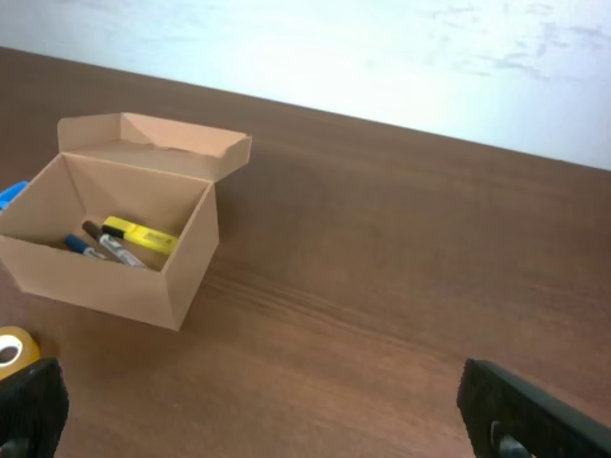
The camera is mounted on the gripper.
TCP lateral offset to the tape roll: left 26.6 centimetres
